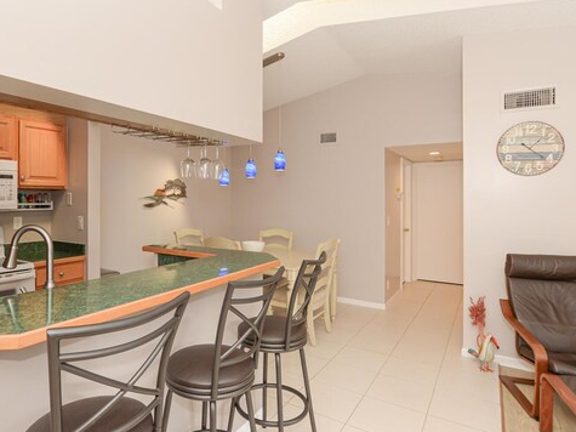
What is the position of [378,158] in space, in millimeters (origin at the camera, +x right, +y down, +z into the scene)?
(1202, -780, 5121)

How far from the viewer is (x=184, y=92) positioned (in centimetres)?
187

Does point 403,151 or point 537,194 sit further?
point 403,151

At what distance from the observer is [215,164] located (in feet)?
8.34

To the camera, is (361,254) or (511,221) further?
(361,254)

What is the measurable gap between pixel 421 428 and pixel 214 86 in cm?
255

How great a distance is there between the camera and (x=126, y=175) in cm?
423

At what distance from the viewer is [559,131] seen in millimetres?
3435

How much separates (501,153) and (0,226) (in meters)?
4.78

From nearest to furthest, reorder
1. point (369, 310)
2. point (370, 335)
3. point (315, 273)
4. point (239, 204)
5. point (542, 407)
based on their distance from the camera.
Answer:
point (315, 273)
point (542, 407)
point (370, 335)
point (369, 310)
point (239, 204)

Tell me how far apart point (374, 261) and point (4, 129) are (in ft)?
15.0

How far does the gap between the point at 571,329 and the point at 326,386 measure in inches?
73.9

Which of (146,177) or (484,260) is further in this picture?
(146,177)

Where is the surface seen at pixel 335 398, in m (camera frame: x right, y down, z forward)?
(0.34, 1.38, 2.84)

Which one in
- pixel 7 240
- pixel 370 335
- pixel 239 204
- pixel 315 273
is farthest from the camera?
pixel 239 204

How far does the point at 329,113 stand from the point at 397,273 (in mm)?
2702

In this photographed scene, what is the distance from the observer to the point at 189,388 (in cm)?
146

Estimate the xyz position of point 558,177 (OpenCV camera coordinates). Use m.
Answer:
(2.32, -0.33, 3.46)

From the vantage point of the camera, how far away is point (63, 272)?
3.35 meters

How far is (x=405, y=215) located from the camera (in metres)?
6.61

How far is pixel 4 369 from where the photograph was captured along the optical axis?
109cm

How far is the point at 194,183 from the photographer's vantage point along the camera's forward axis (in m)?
5.40

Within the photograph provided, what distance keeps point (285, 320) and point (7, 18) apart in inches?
75.7
